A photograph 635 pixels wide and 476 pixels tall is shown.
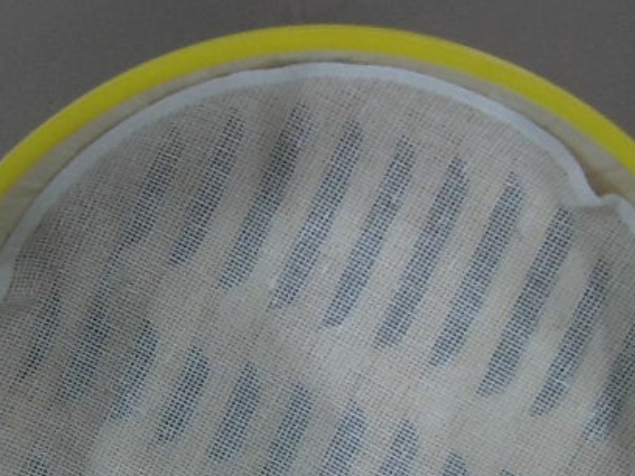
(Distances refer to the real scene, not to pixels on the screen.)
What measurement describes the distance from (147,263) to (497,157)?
0.331 ft

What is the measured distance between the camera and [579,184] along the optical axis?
0.610ft

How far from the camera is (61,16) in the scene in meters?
0.236

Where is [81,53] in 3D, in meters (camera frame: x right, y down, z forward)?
(-0.075, -0.058, 0.235)

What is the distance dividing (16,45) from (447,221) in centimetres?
14.8

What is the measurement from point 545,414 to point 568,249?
4.7cm

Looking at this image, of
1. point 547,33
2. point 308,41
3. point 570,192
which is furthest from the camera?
point 547,33

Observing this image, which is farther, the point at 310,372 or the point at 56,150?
the point at 310,372

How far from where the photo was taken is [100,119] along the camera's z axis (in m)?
0.174

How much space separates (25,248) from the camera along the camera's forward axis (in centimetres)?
19.8

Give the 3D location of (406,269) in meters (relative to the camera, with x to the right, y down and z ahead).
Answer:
(0.025, 0.009, 0.202)

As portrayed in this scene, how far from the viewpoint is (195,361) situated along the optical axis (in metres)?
0.205

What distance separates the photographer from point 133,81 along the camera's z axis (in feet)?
0.559

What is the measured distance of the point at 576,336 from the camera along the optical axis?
0.651 ft

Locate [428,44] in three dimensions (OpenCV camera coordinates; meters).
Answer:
(0.025, -0.044, 0.168)

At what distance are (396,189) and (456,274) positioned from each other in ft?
0.096

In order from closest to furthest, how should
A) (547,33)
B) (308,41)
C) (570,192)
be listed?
(308,41)
(570,192)
(547,33)

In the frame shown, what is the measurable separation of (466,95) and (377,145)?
1.12 inches

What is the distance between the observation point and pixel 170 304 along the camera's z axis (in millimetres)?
205

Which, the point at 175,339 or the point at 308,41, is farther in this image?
the point at 175,339

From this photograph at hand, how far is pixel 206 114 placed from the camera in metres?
0.194

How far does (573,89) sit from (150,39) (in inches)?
5.23

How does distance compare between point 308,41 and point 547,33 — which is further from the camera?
point 547,33
